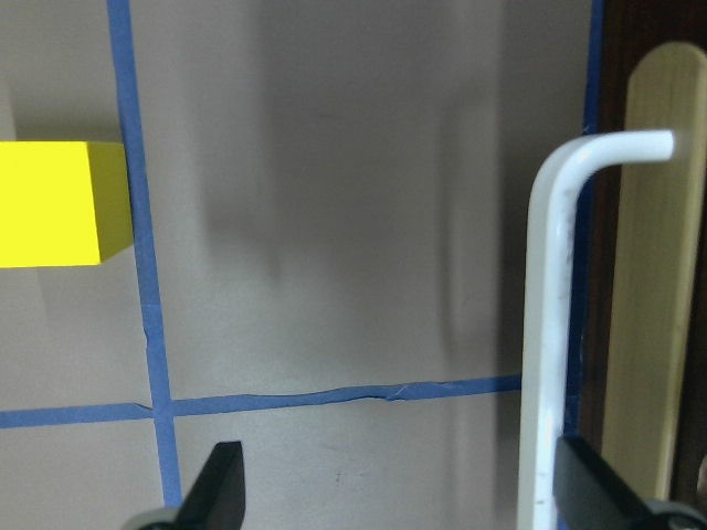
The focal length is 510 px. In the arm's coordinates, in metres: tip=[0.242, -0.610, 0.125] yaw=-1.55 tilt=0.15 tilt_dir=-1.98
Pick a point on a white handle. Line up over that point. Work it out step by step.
White handle: pixel (568, 168)
Where the gripper would land: (347, 329)
Offset right in the picture: about 0.037 m
Offset up in the picture: about 0.085 m
Picture right, in the arm's axes = (cos(yaw), sin(yaw)) = (cos(-1.55), sin(-1.55)) = (0.021, -1.000)
Picture up, in the arm's axes = (-sin(yaw), cos(yaw)) = (1.000, 0.021)
Move = offset right * picture right + offset up * picture up = 0.037 * (0.021, -1.000) + 0.085 * (1.000, 0.021) = (0.086, -0.035) m
Target = tip + move = (0.242, -0.610) + (0.086, -0.035) = (0.328, -0.645) m
Length of the move = sqrt(0.086^2 + (-0.035)^2) = 0.093 m
Lined up already (within 0.02 m)? 0.093 >= 0.02, so no
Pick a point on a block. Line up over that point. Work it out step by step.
Block: pixel (64, 199)
Where the gripper would land: (347, 329)
Offset right in the picture: about -0.120 m
Offset up in the picture: about 0.079 m
Picture right, in the arm's axes = (cos(yaw), sin(yaw)) = (cos(-1.55), sin(-1.55)) = (0.021, -1.000)
Picture up, in the arm's axes = (-sin(yaw), cos(yaw)) = (1.000, 0.021)
Move = offset right * picture right + offset up * picture up = -0.120 * (0.021, -1.000) + 0.079 * (1.000, 0.021) = (0.076, 0.122) m
Target = tip + move = (0.242, -0.610) + (0.076, 0.122) = (0.318, -0.488) m
Length of the move = sqrt(0.076^2 + 0.122^2) = 0.144 m
Lined up already (within 0.02 m)? 0.144 >= 0.02, so no
